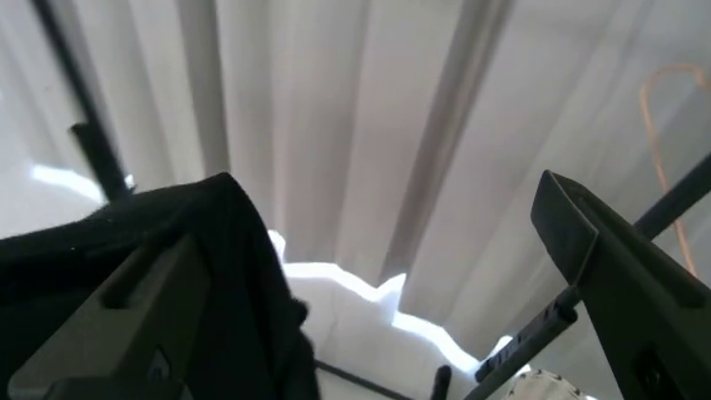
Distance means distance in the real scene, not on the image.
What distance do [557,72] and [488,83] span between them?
0.116 m

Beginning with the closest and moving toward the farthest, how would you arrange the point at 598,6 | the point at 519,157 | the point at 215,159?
the point at 598,6 < the point at 519,157 < the point at 215,159

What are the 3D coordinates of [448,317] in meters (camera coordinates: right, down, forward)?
(0.271, 0.345, 1.192)

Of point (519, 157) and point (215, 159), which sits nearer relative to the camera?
point (519, 157)

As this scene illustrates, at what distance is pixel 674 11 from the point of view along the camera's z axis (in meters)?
0.569

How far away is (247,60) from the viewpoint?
96.0cm

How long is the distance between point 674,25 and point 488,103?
0.955ft

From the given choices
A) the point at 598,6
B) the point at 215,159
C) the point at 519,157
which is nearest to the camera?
the point at 598,6

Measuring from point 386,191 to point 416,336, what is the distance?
1.473 ft

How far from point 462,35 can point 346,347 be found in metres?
0.848

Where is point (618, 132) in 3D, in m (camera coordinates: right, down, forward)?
(0.464, -0.120, 0.710)

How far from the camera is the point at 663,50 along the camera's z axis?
1.967 feet

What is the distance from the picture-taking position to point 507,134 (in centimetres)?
79.6

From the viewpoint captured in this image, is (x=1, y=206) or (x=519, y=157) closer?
(x=519, y=157)

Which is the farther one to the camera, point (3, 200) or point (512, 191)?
point (3, 200)

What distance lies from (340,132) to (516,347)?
605 mm

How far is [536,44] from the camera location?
66.7cm

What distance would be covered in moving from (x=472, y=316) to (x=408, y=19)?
0.825 metres

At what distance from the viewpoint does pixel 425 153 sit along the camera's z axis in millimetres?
907

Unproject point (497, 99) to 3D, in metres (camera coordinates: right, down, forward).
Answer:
(0.265, -0.188, 0.758)

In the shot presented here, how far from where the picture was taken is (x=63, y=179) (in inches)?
53.52

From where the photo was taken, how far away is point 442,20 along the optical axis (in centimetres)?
70.7

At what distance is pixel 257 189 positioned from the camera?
4.116 ft
